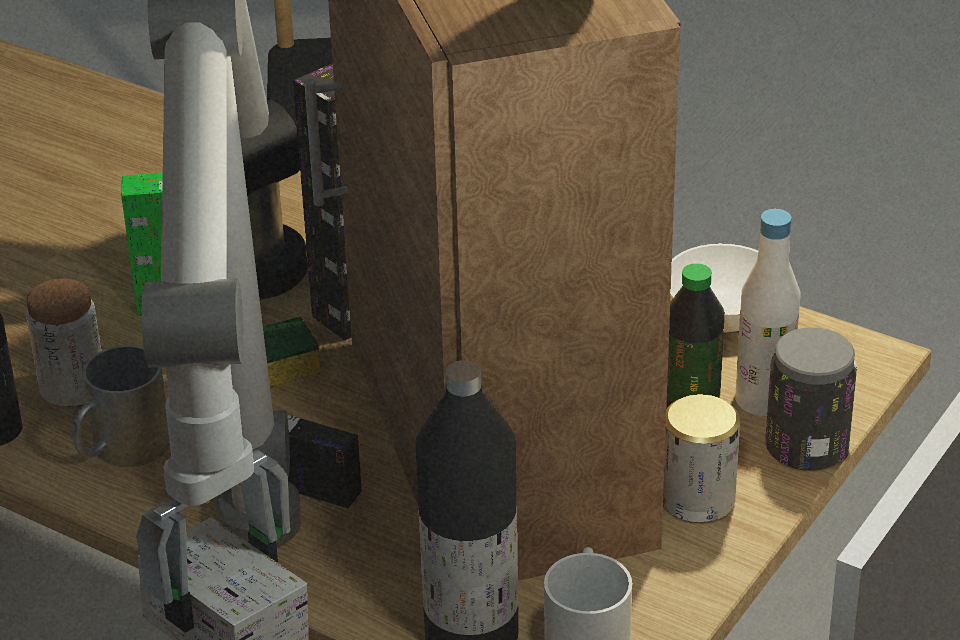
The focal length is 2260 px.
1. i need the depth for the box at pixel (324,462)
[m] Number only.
2.24
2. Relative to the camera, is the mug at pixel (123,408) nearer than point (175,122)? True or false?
False
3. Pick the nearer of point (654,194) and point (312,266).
point (654,194)
